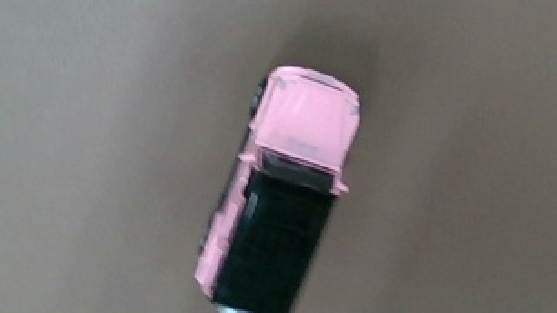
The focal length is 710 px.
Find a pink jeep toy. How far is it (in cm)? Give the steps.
Location: (264, 228)
Endpoints: (230, 179), (328, 214)
Span in the image = √((328 - 230)² + (214 - 179)²) = 104 px
Physical span ≈ 5.3 cm
Depth = focal length × physical span / span in the image = 710 × 5.3 / 104 = 36.2 cm
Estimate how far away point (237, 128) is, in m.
0.38
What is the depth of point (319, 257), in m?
0.40
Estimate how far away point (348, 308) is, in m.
0.41
